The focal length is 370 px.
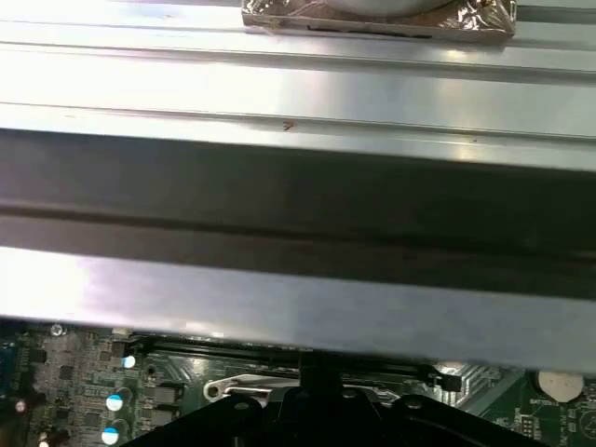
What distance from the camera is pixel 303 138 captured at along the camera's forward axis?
21.9 cm

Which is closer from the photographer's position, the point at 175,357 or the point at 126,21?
the point at 175,357

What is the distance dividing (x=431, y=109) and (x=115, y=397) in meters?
0.229

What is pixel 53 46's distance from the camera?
223 millimetres

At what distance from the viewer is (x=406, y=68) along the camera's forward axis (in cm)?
22.1

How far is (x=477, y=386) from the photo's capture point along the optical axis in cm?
17.6

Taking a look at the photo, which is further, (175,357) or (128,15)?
(128,15)

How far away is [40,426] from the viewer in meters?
0.182

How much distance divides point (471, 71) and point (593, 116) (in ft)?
0.240

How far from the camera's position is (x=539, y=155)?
0.210 meters

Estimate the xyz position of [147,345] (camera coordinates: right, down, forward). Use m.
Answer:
(-0.073, 0.057, 0.180)

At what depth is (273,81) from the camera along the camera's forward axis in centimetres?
22.2

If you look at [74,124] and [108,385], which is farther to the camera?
[74,124]

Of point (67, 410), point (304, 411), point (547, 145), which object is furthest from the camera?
point (547, 145)

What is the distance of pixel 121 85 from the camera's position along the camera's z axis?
0.221 m

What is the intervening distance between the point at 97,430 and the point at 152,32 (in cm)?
22.6

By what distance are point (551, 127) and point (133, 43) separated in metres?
0.254

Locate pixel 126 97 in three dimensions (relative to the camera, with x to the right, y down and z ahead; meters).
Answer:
(-0.102, -0.079, 0.220)

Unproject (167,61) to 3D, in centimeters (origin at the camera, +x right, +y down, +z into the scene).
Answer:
(-7.9, -10.2, 22.3)

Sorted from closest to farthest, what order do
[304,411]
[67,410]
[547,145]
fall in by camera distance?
1. [304,411]
2. [67,410]
3. [547,145]

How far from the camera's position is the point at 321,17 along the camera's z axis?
0.713 feet

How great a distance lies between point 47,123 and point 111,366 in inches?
5.80

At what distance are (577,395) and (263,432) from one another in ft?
0.516
